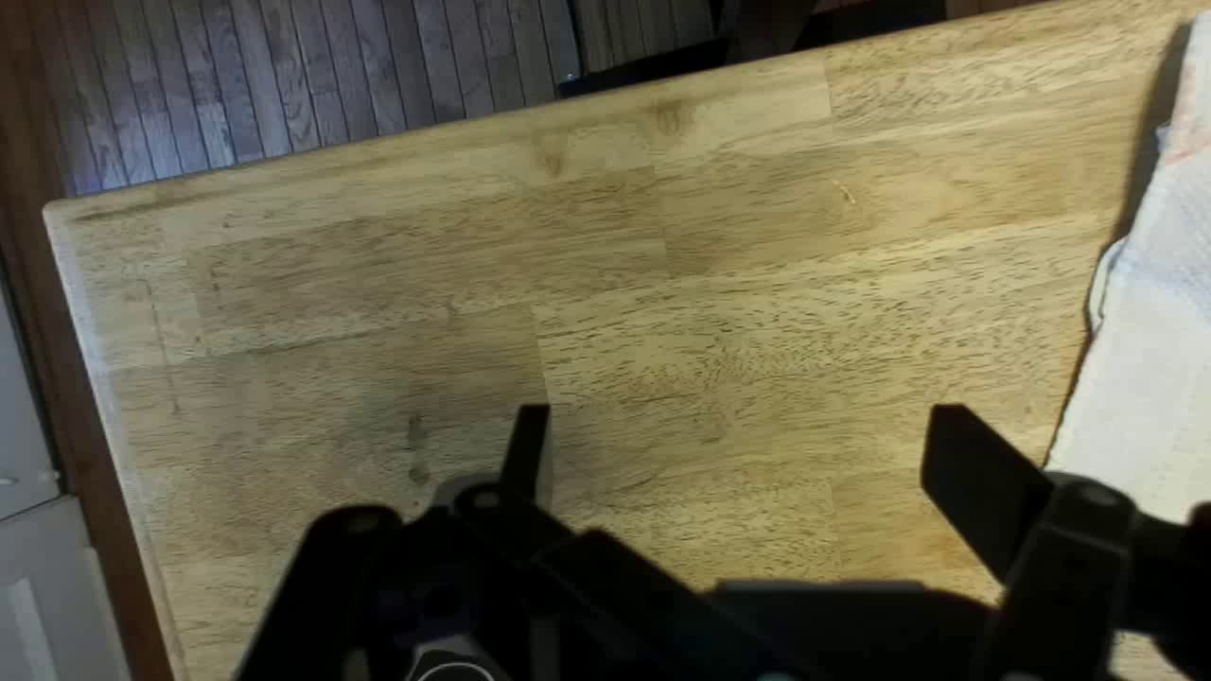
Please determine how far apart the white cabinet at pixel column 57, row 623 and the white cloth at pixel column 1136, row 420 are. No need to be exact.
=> Around 1799 mm, point to point.
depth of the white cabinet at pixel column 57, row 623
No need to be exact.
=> I'd estimate 1393 mm.
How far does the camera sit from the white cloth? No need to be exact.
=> Roughly 372 mm.
